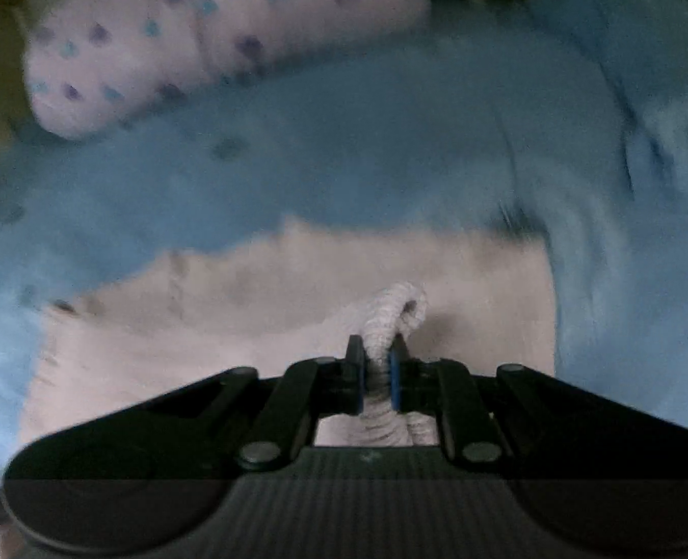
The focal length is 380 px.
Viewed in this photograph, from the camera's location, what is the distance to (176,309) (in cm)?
29.8

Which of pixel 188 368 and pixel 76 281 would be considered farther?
pixel 76 281

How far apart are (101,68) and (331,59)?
18.02 inches

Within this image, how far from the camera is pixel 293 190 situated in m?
0.372

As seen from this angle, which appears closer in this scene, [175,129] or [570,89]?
[570,89]

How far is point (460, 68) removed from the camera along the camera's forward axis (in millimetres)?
461

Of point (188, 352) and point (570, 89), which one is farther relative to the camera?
point (570, 89)

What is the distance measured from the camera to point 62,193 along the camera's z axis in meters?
0.585

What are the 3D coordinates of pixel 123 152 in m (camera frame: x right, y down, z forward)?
(-0.418, -0.227, 0.595)

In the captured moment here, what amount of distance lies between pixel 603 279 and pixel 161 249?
0.405m

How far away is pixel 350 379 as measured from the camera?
9.8cm

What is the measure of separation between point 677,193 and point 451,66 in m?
0.365

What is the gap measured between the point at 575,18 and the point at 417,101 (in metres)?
0.359

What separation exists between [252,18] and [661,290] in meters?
0.645

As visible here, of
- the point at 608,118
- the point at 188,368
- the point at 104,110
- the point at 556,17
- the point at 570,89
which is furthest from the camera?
the point at 104,110

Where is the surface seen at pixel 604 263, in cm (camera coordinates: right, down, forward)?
(18.2, -0.9, 22.2)

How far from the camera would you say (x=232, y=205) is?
1.272 ft

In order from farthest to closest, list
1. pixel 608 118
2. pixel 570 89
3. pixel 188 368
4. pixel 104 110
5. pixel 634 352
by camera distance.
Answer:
pixel 104 110 > pixel 570 89 > pixel 608 118 > pixel 188 368 > pixel 634 352

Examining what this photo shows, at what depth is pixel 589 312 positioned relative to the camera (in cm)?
20.6

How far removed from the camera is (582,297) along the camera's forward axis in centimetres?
21.4

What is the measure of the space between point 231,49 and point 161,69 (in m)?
0.144

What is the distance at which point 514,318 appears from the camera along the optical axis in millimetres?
201

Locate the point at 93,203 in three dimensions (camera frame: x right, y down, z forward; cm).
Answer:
(-40.6, -11.4, 50.4)
